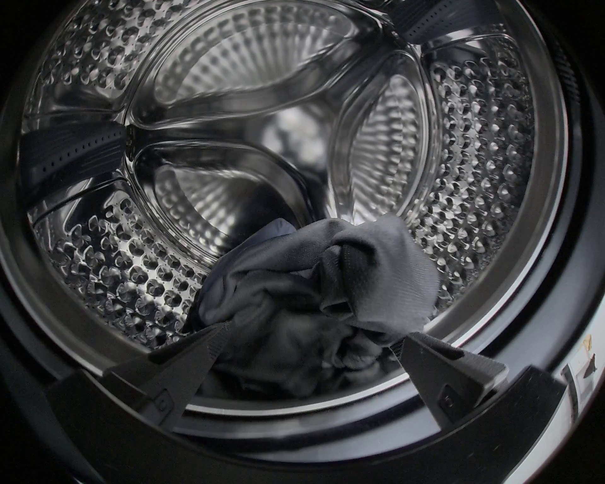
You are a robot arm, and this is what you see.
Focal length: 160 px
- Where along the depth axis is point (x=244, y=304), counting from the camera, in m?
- 0.114m
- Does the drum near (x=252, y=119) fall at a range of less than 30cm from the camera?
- yes
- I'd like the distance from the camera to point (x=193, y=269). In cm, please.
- 23.5cm
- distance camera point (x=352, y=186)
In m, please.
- 0.230m
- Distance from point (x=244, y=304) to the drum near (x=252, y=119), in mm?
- 194mm
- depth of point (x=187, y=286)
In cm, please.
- 20.7cm
